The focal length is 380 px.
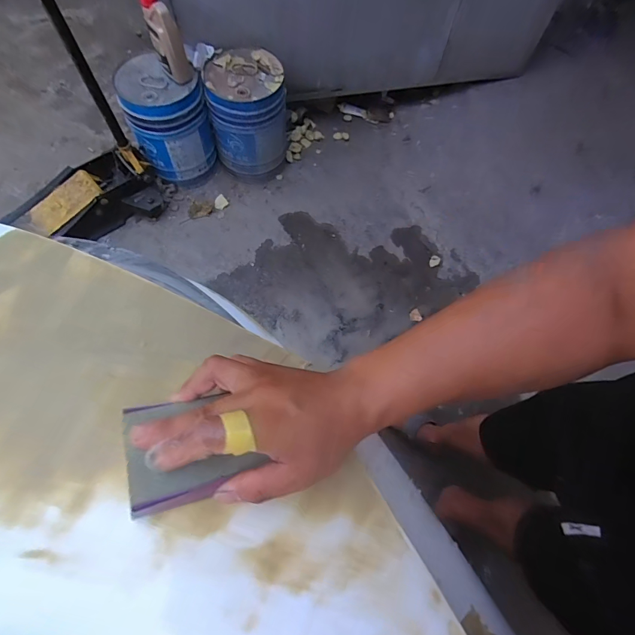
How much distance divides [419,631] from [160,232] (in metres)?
1.366

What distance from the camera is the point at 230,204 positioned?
1.403 m

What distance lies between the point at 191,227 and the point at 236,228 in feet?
0.524

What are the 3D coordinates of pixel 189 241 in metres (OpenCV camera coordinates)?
(-0.454, -0.269, 1.343)

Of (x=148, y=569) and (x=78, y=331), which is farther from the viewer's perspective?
(x=78, y=331)

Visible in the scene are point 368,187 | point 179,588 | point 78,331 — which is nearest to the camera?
point 179,588

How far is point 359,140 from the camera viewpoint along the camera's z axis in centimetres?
157.4

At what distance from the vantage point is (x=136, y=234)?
4.439 ft

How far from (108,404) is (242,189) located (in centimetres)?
127.9

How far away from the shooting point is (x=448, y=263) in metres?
1.362

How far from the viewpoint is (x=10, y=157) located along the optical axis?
1.452m

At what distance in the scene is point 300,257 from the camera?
132.4 centimetres

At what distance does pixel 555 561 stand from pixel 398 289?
0.896 meters

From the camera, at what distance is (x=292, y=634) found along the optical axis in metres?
0.232

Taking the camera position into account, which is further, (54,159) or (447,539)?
(54,159)

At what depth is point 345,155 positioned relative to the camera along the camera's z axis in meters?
1.543

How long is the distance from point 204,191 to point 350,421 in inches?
53.45

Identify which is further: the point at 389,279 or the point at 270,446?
the point at 389,279

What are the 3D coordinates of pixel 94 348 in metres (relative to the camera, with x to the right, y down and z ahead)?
(-0.188, 0.026, 0.316)

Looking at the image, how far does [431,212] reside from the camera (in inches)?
56.82

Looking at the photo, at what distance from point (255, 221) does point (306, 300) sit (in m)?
0.368

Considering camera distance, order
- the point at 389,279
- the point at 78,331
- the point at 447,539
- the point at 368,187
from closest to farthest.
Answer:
the point at 78,331 → the point at 447,539 → the point at 389,279 → the point at 368,187

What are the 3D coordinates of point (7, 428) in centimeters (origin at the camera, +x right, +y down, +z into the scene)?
(-21.7, 7.7, 26.2)
